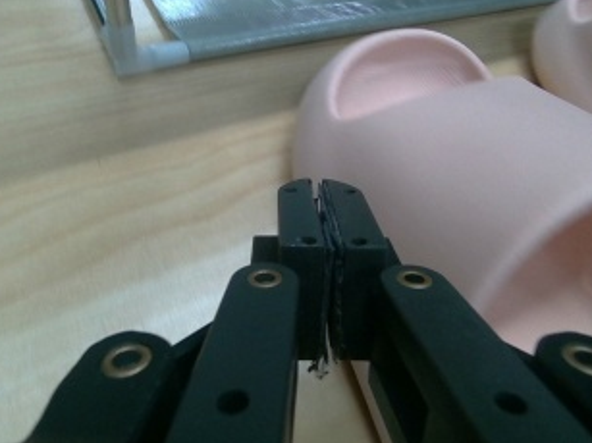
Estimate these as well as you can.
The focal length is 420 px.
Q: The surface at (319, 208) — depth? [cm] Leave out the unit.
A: 10.1
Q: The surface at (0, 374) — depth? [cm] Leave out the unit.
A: 12.2
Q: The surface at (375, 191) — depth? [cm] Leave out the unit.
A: 13.2
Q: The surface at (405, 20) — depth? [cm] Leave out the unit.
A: 26.0
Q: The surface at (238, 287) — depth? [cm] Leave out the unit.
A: 7.3
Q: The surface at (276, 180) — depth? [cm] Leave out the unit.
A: 18.2
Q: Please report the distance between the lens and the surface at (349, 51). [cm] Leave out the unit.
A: 18.2
